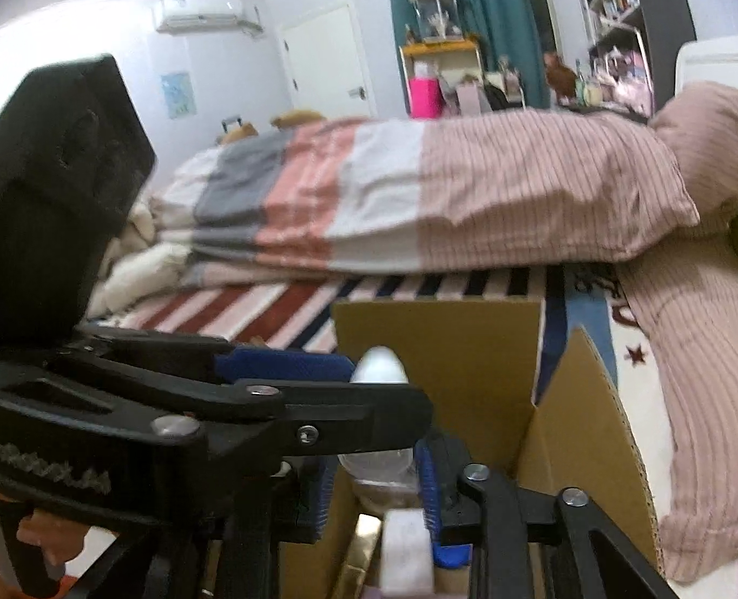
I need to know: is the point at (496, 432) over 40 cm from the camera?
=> no
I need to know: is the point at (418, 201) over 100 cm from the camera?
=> no
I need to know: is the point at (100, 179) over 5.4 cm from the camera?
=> yes
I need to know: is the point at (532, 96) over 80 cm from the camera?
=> yes
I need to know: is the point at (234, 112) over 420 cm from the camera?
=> no
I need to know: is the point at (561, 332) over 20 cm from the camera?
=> yes
